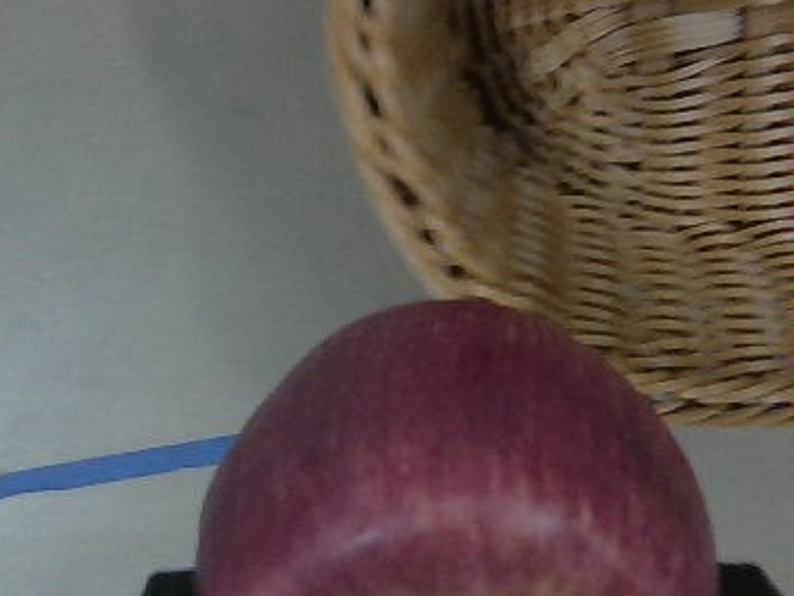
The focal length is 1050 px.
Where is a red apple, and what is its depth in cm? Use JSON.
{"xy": [455, 574], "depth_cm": 12.5}
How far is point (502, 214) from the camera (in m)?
0.310
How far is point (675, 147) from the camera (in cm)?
33.1
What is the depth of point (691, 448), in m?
0.366
